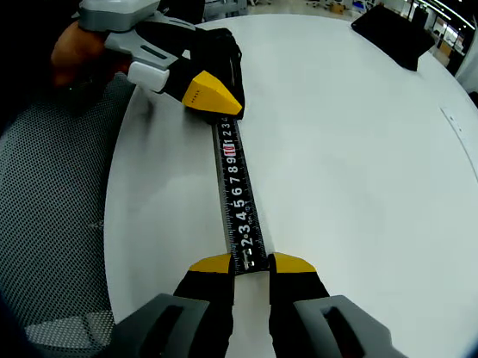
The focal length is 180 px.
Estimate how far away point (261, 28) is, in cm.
32.9
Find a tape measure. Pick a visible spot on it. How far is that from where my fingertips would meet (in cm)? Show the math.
Where the fingertips would meet: pixel (257, 246), depth ≈ 12.5 cm
Tape measure: pixel (242, 224), depth ≈ 11.5 cm
Ahead = object depth - fingertip depth = 11.5 - 12.5 = -1.0 cm
Right of the fingertips ≈ -1.0 cm
Down from the fingertips ≈ -2.1 cm
Distance = √(ahead² + right² + down²) = √((-1.0)² + (-1.0)² + (-2.1)²) = 2.5 cm
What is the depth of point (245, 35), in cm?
30.7
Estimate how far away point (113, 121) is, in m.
0.213
